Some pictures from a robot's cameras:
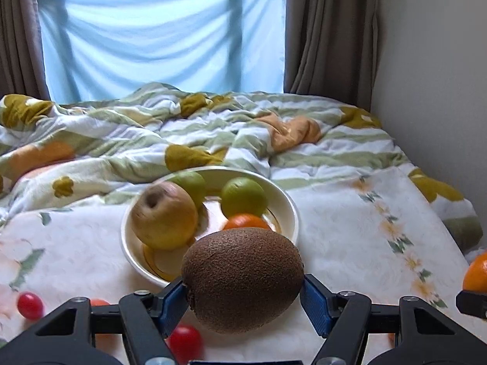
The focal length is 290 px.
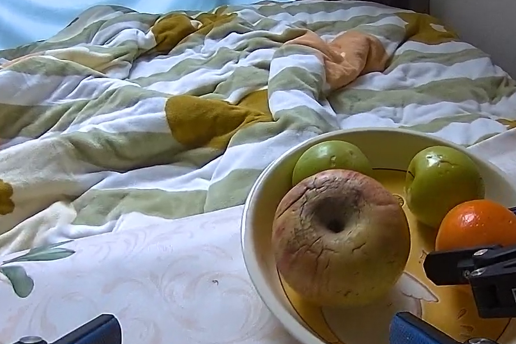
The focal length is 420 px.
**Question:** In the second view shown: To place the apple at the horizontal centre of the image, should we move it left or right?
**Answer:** left

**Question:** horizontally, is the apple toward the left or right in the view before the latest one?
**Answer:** left

